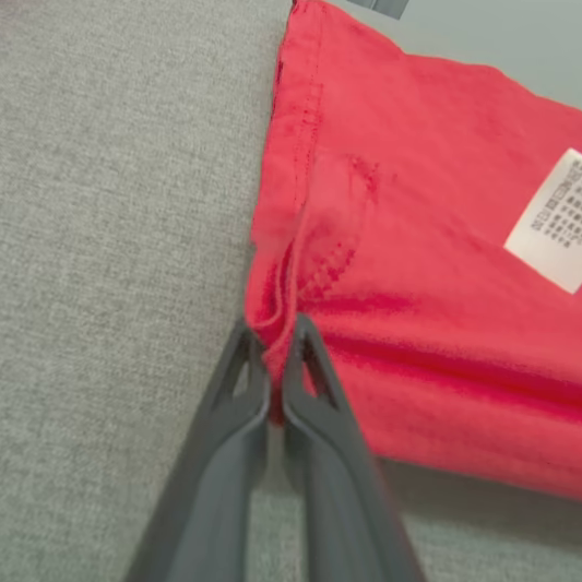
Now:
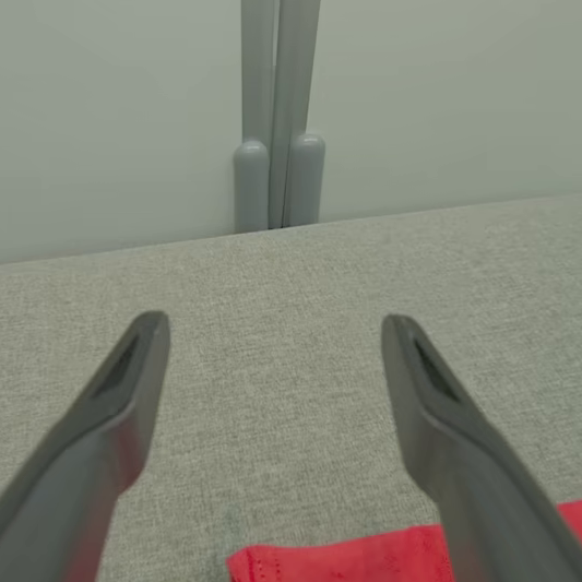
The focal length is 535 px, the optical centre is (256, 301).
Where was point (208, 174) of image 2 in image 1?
hidden
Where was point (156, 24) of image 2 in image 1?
out of view
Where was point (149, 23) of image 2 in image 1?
out of view
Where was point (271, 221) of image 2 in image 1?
hidden
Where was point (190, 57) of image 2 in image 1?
out of view
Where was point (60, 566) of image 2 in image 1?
on the gripper
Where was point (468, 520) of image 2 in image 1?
on the gripper
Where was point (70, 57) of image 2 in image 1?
out of view
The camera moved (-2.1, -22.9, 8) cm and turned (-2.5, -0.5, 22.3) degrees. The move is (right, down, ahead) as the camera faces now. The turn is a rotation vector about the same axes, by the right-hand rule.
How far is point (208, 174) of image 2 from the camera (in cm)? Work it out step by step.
Match in image 1: hidden, so can't triangulate
Depth by eye ≈ 60.2 cm
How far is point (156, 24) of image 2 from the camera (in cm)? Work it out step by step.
Match in image 1: out of view, so can't triangulate
Depth by eye ≈ 47.2 cm
